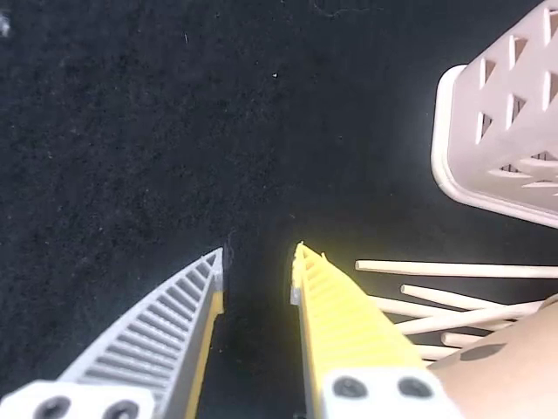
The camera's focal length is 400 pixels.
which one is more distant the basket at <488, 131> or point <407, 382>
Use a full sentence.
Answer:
As for the basket at <488, 131> and point <407, 382>, the farther away is the basket at <488, 131>.
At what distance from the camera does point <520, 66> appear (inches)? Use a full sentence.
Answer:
Point <520, 66> sits 5.4 inches from the camera.
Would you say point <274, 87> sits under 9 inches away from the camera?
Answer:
Yes
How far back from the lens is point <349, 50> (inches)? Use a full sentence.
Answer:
Point <349, 50> appears at a camera distance of 7.4 inches.
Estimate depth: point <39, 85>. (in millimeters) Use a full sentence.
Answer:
The distance from the camera to point <39, 85> is 155 millimeters.
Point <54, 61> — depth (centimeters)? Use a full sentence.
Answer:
Relative to the camera, point <54, 61> sits at a depth of 15.8 centimeters.
